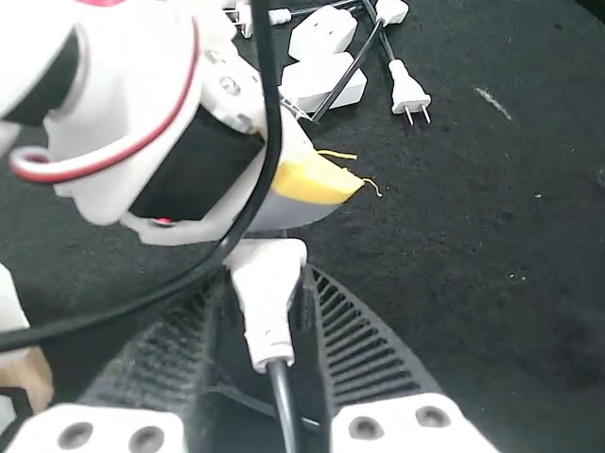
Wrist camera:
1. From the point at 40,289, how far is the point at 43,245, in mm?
23
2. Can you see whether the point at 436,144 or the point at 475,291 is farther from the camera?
point at 436,144
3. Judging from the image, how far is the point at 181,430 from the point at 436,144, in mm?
252
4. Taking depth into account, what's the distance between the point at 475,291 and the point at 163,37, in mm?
208
